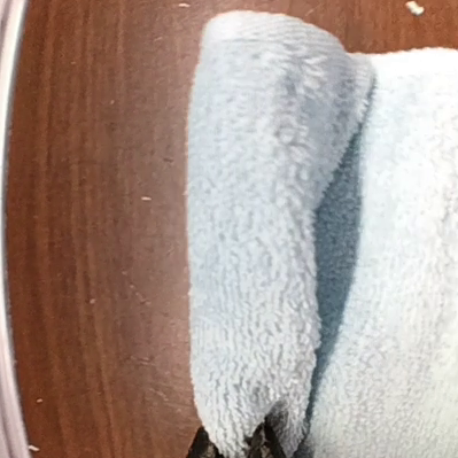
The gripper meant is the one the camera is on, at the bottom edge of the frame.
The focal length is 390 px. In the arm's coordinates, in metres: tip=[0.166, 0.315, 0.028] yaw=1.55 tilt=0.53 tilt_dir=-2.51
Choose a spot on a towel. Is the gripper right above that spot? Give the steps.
Towel: pixel (389, 207)
Spot straight below the gripper: (236, 442)
Offset right in the picture ≈ 0.037 m
Offset up in the picture ≈ 0.060 m
Picture right, in the arm's axes = (cos(yaw), sin(yaw)) = (cos(1.55), sin(1.55)) = (0.021, 1.000)
Picture up, in the arm's axes = (-sin(yaw), cos(yaw)) = (-1.000, 0.021)
Move = offset right · picture right + offset up · picture up = 0.037 · (0.021, 1.000) + 0.060 · (-1.000, 0.021) = (-0.059, 0.038) m
Goal = tip + move = (0.166, 0.315) + (-0.059, 0.038) = (0.107, 0.353) m
Length of the move = √((-0.059)² + 0.038²) = 0.070 m
Lined up (within 0.02 m)? 0.070 ≥ 0.02, so no
